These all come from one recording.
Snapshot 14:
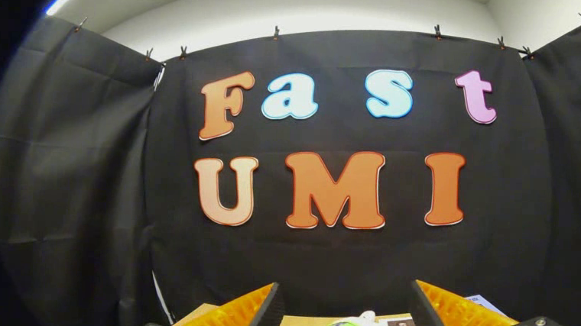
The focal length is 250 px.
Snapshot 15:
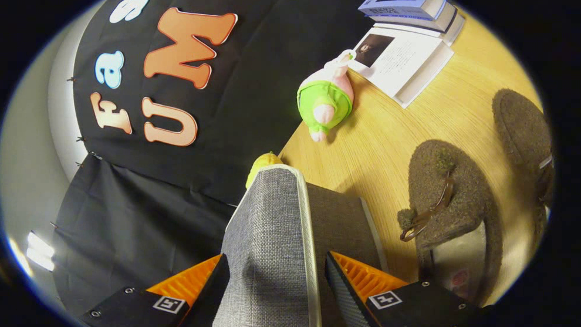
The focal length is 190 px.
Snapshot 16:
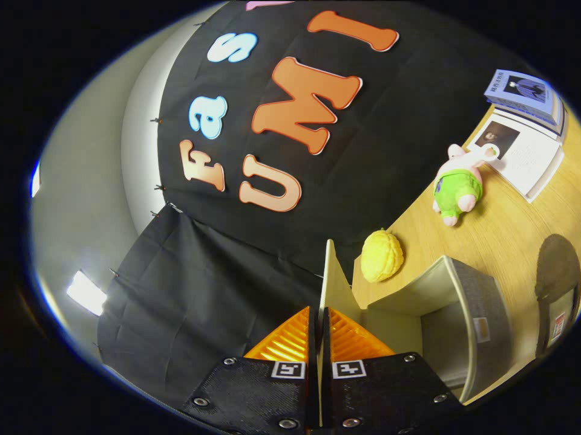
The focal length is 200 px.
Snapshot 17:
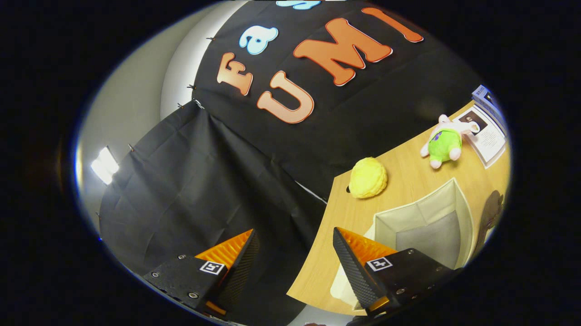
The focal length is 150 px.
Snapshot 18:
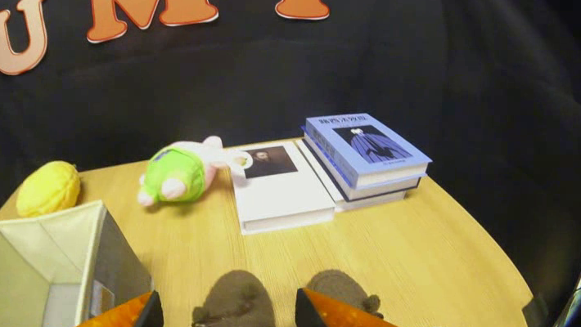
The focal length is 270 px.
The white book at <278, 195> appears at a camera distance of 46.8 centimeters.
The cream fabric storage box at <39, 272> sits 22.8 centimeters from the camera.
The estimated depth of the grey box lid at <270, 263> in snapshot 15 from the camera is 12.6 centimeters.
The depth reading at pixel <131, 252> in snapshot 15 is 67.5 centimeters.
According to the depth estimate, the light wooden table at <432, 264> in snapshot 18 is 36.4 centimeters from the camera.
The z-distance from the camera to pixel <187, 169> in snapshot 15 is 96.1 centimeters.
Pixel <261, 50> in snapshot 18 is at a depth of 68.4 centimeters.
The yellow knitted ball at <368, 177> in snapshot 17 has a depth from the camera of 47.5 centimeters.
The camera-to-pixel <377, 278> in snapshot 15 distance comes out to 8.9 centimeters.
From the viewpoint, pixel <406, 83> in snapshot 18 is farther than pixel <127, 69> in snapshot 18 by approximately 25.4 centimeters.
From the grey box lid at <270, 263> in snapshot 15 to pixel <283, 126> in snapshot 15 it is 70.1 centimeters.
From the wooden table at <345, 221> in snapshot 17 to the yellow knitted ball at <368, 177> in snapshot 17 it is 21.8 centimeters.
